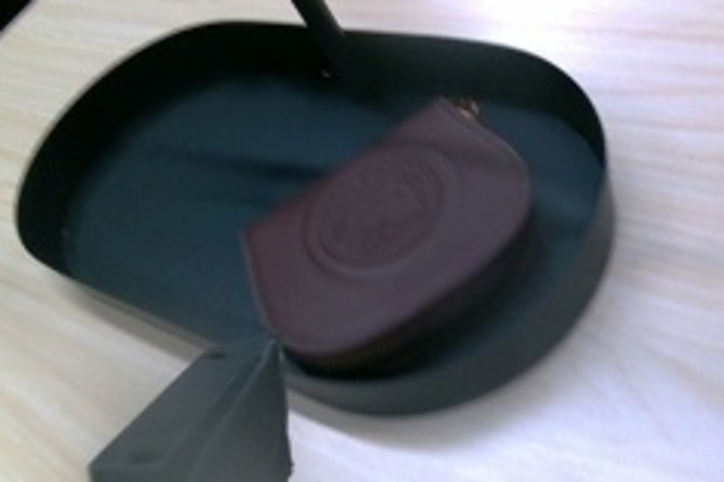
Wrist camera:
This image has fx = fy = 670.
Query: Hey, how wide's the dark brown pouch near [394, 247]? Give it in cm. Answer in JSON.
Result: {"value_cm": 10.4}
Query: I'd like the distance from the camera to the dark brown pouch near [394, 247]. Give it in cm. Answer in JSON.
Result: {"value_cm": 22.9}
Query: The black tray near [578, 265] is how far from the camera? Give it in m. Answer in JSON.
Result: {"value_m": 0.209}
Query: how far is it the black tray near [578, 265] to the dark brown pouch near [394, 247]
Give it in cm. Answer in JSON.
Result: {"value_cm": 6.3}
